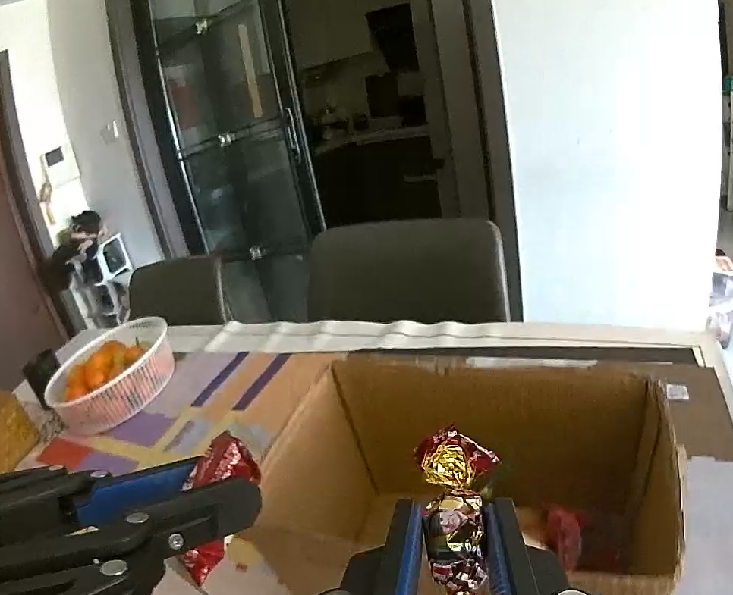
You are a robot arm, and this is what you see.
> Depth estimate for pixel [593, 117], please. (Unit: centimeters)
about 109 cm
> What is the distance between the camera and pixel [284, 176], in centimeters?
about 176 cm
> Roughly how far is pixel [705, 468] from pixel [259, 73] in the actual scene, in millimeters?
about 1770 mm
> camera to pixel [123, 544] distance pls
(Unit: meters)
about 0.09 m
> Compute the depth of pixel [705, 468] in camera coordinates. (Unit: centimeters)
about 32 cm
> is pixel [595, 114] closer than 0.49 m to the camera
no
